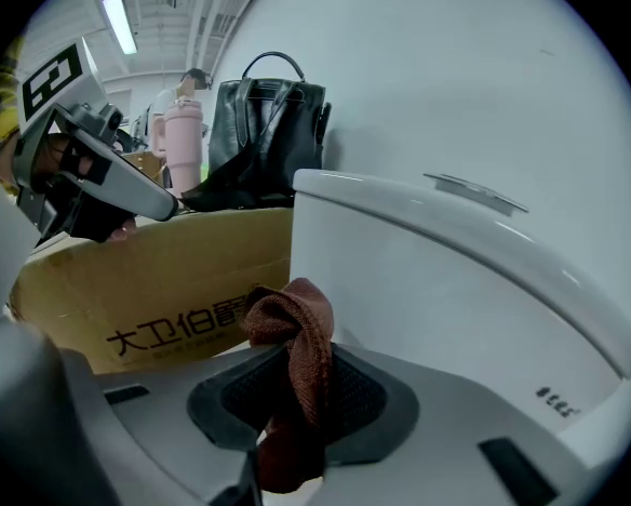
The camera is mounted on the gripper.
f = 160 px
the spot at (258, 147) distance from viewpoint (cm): 27.0
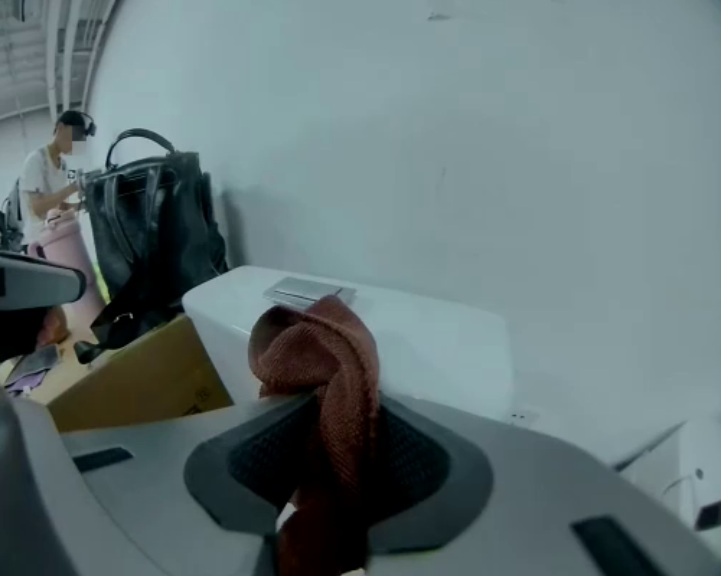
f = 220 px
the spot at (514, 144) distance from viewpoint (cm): 19.3
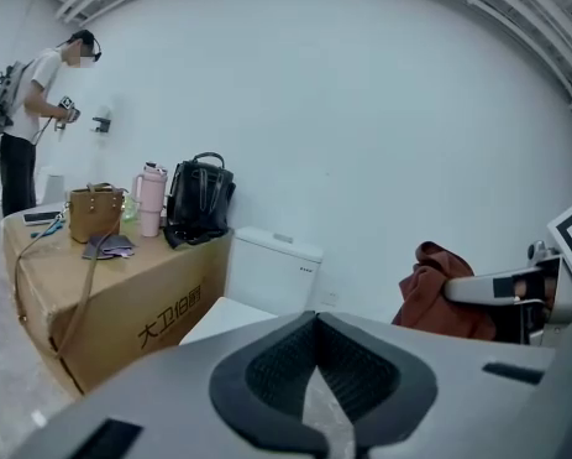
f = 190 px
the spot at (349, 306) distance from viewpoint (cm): 93.3
